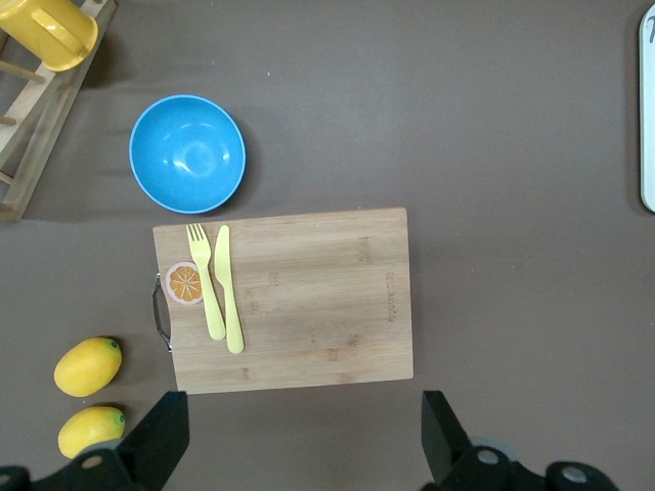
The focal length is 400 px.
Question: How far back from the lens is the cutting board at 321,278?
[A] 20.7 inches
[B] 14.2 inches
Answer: [A] 20.7 inches

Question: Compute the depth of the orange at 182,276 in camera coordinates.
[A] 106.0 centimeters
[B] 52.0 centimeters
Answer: [B] 52.0 centimeters

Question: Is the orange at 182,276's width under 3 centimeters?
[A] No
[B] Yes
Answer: [A] No

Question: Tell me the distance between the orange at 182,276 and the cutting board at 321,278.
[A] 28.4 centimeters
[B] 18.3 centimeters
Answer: [B] 18.3 centimeters

